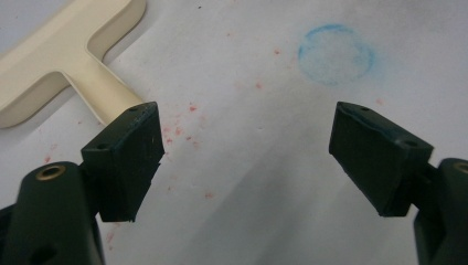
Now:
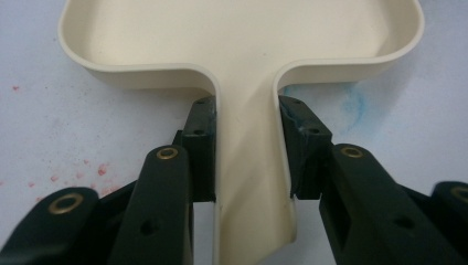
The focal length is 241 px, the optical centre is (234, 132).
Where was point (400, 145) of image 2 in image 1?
[413, 88]
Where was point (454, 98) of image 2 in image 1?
out of view
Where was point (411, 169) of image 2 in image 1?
[426, 109]
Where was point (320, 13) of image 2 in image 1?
out of view
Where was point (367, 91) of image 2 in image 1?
[377, 46]
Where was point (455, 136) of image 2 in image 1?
out of view
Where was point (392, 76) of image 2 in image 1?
[403, 33]
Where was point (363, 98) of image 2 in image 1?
[374, 52]
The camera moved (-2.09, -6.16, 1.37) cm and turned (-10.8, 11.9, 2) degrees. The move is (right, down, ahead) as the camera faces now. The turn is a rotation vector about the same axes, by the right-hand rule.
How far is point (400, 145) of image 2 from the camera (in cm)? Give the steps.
Same point in image 1: (413, 88)
Lens distortion: small
With the camera's turn undone = (413, 88) rotated by (10.8, -11.9, -2) degrees = (349, 42)
Parallax in y = 42 - 145 = -103 px
Pixels from centre = 42 - 132 = -90 px
Depth = (focal length * move down - pixels from centre * move ahead) / parallax = (241 * (-6.16) - (-90) * 1.37) / (-103) = (-1484.56 - (-123.3)) / (-103) = -1361.26 / (-103) = 13.2 cm
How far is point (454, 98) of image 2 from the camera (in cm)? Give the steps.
Same point in image 1: out of view, so can't triangulate
Estimated depth: about 13.7 cm
